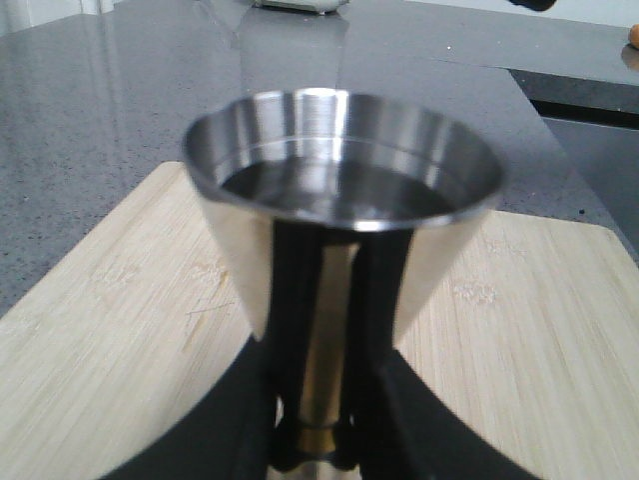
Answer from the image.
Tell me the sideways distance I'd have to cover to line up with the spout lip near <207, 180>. left 0.6 inches
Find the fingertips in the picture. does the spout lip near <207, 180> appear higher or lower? higher
